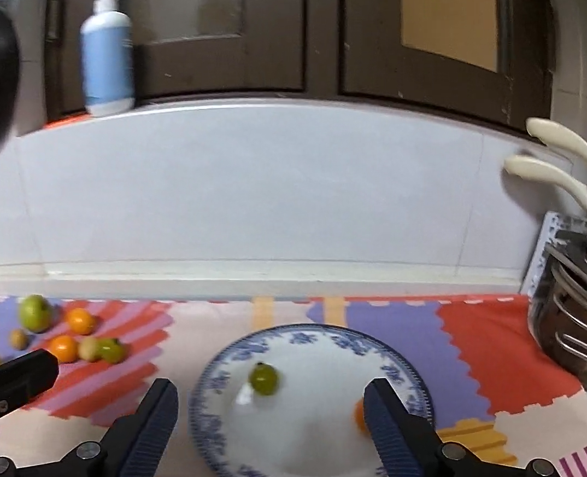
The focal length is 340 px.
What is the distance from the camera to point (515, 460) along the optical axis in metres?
0.204

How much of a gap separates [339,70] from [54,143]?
0.355m

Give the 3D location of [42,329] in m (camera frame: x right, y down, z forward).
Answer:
(-0.315, 0.103, 0.326)

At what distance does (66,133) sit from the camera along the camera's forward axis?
318 mm

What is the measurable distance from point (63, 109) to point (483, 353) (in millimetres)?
630

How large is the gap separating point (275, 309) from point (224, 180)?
6.36 inches

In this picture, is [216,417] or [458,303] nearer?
[216,417]

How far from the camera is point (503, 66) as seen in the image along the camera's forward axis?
0.377 meters

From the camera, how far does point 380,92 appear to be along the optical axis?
389 millimetres

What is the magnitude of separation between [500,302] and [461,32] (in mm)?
379

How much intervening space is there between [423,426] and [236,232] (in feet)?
1.076

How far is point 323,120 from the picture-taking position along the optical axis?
1.117ft

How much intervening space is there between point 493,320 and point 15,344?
620mm

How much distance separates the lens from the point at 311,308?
1.302ft

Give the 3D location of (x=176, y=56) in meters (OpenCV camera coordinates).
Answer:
(-0.138, -0.233, 0.359)

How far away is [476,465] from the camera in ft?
0.204

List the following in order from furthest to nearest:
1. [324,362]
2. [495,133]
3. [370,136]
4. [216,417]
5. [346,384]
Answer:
[495,133] > [370,136] > [324,362] > [346,384] > [216,417]

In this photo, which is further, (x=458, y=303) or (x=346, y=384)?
(x=458, y=303)

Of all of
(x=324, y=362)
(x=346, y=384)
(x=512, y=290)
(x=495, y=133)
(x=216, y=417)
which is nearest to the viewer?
(x=216, y=417)

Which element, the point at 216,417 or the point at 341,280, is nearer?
the point at 216,417

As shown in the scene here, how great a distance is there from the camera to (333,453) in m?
0.223

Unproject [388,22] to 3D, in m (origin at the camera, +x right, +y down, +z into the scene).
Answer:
(0.123, -0.278, 0.353)

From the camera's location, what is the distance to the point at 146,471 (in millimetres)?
71
